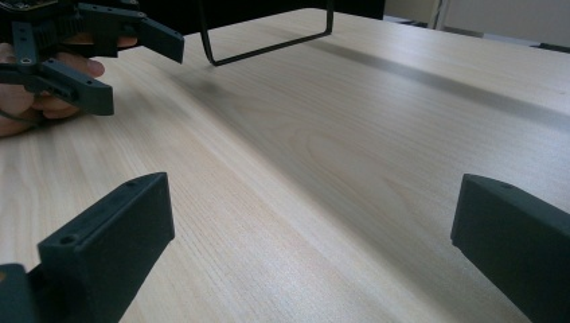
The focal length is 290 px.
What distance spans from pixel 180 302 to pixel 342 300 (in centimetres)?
7.9

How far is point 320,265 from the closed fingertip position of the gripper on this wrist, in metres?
0.07

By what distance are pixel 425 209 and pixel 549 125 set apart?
0.16m

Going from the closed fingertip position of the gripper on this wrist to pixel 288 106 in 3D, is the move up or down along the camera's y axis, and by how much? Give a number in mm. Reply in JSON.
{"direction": "up", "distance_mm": 61}

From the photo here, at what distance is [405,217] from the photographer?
17.8 cm

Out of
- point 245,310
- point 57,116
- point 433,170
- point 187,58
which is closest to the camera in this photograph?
point 245,310

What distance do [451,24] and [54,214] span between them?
5.833 feet

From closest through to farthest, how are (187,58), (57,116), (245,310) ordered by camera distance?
(245,310) → (57,116) → (187,58)

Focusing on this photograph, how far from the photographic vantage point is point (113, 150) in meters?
0.25

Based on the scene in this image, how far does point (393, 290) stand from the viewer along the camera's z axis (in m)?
0.14

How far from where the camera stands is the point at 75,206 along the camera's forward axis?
0.20 m

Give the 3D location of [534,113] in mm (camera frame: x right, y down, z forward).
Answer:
(225, -43, 261)

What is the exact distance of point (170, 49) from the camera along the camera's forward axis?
0.28 m

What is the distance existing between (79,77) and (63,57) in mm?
82

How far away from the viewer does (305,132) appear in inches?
10.16

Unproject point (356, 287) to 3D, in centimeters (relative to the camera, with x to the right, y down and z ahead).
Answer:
(3.6, 6.3, 14.6)

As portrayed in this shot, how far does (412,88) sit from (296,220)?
22.0 centimetres

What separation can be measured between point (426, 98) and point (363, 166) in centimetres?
13.3

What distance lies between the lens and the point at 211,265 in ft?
0.52

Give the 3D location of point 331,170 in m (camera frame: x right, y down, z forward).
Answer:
(0.035, 0.007, 0.216)

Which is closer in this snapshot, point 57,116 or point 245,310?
point 245,310

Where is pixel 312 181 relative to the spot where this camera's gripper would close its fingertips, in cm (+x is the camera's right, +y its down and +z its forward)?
(1.1, 0.7, 9.5)

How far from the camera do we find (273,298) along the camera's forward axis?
14.3 centimetres

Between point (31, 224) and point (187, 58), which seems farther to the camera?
point (187, 58)

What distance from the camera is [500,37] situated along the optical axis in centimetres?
140.5

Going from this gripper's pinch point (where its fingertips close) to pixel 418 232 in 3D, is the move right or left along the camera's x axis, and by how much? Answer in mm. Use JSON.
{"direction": "right", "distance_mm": 69}
